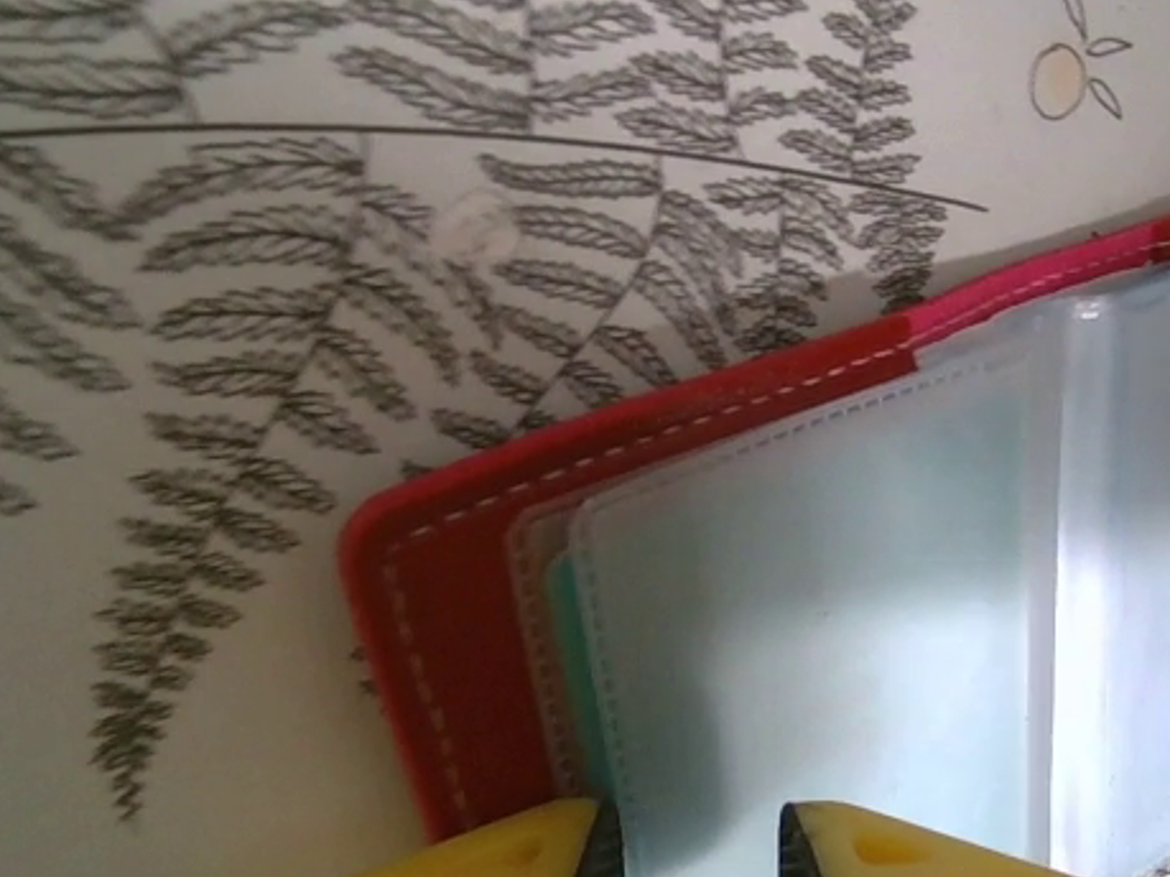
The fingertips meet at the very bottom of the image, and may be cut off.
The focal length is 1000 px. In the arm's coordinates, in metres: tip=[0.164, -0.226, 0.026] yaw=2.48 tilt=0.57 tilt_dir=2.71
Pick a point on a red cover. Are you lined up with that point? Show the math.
Red cover: pixel (462, 608)
Going straight down, the gripper lands at: (659, 797)
Error right in the picture ≈ -0.017 m
Error up in the picture ≈ 0.026 m
Picture right, in the arm's axes = (cos(yaw), sin(yaw)) = (cos(2.48), sin(2.48)) = (-0.789, 0.614)
Picture up, in the arm's axes = (-sin(yaw), cos(yaw)) = (-0.614, -0.789)
Move = error right × picture right + error up × picture up = -0.017 × (-0.789, 0.614) + 0.026 × (-0.614, -0.789) = (-0.003, -0.031) m
Target = tip + move = (0.164, -0.226) + (-0.003, -0.031) = (0.161, -0.257) m
Length of the move = √((-0.003)² + (-0.031)²) = 0.031 m
Lined up (within 0.02 m)? 0.031 ≥ 0.02, so no
